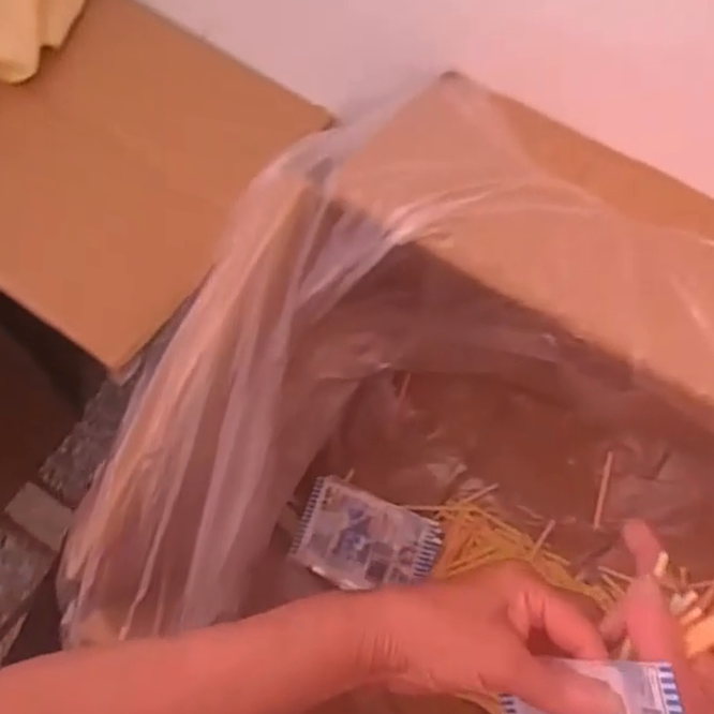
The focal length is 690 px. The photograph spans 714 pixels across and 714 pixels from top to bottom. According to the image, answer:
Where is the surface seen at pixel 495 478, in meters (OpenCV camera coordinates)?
(0.114, 0.100, 0.569)

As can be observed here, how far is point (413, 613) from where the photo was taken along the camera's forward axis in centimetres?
33.4

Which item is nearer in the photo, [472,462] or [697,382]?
[697,382]

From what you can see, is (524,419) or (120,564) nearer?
(120,564)

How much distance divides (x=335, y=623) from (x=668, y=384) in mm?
188

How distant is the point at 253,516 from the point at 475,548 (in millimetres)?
230

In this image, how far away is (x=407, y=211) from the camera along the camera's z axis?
1.056 ft

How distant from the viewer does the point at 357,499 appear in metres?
0.562

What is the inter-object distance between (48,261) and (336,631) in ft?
0.970

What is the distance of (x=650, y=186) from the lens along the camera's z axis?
367 millimetres

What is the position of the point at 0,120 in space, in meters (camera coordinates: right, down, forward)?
(-0.241, -0.160, 0.467)

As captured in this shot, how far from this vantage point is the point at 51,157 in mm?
471

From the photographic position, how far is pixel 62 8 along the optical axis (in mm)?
492

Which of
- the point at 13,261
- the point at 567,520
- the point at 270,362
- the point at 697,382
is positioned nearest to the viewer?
the point at 697,382

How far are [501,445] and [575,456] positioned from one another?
5.8 centimetres

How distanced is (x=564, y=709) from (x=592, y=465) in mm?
257

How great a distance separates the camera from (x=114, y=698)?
287mm

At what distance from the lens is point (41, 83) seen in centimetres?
48.5

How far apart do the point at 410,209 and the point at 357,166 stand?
0.118ft

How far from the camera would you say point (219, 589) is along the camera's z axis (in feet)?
1.269

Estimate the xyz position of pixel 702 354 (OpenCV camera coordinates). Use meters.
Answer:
(0.151, -0.001, 0.301)

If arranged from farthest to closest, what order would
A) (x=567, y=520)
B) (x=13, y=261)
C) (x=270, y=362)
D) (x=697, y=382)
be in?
(x=567, y=520)
(x=13, y=261)
(x=270, y=362)
(x=697, y=382)

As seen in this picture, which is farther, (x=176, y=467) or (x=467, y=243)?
(x=176, y=467)
